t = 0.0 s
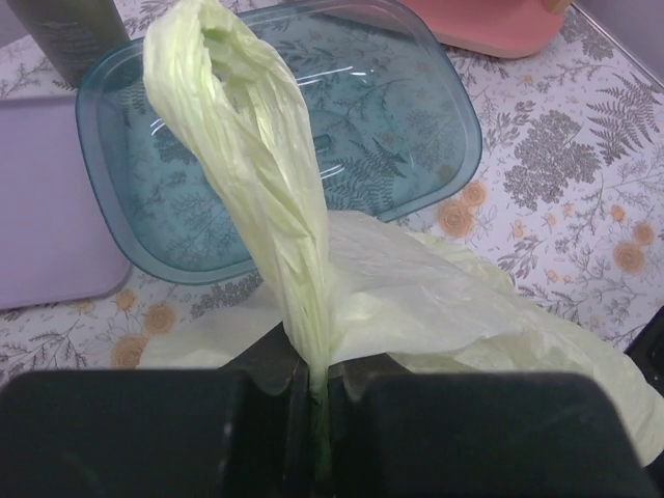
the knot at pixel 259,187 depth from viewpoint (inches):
3.7
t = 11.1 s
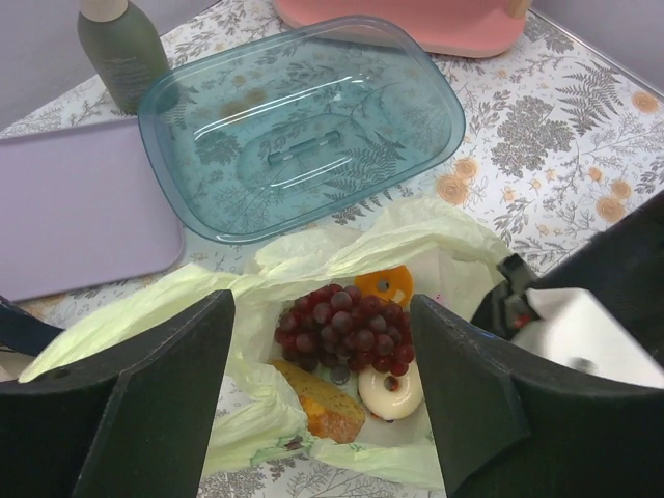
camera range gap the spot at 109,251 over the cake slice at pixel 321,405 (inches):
4.1
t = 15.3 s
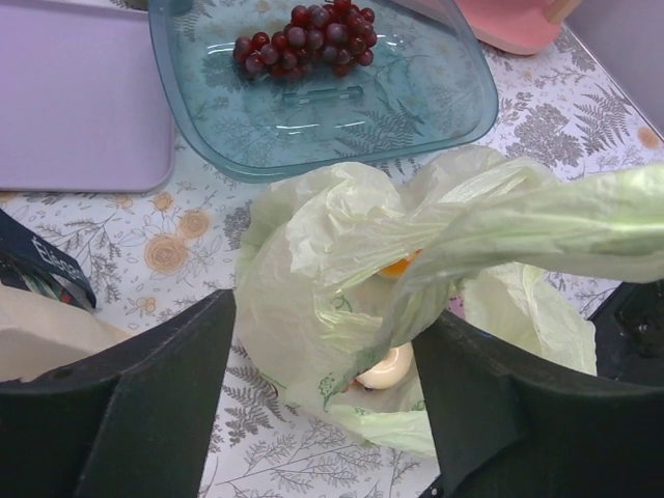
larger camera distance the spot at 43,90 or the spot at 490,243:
spot at 43,90
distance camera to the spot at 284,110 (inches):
18.8
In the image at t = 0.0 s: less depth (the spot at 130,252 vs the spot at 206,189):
spot at 130,252
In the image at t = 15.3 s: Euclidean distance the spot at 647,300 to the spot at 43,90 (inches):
29.7
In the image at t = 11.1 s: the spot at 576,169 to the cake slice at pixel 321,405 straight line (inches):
18.9
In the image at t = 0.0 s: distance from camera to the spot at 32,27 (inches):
14.2
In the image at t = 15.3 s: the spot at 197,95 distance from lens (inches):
17.9
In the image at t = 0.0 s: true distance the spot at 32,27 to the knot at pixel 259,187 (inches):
16.1
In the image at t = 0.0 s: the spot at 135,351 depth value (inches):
15.2
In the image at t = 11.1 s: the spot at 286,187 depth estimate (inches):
20.6
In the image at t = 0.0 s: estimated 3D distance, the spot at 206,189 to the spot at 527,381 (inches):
17.0
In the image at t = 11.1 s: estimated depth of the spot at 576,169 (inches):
22.3
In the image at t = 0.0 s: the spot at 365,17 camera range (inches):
19.4
